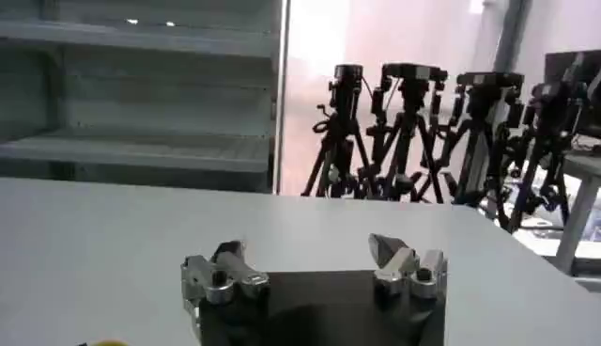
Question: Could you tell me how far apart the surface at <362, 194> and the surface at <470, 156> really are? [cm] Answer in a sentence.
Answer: A straight line from the surface at <362, 194> to the surface at <470, 156> would be 45 cm long.

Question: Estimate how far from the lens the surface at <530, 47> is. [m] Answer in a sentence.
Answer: The range from the camera to the surface at <530, 47> is 1.50 m.

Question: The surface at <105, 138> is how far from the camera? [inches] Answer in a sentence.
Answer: Seen from the camera, the surface at <105, 138> lies at a depth of 46 in.

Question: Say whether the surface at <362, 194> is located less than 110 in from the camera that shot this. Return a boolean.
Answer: true

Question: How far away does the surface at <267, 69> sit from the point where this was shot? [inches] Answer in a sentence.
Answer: The surface at <267, 69> appears at a camera distance of 51 in.

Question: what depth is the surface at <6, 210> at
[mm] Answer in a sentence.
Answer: The surface at <6, 210> is at a depth of 453 mm.

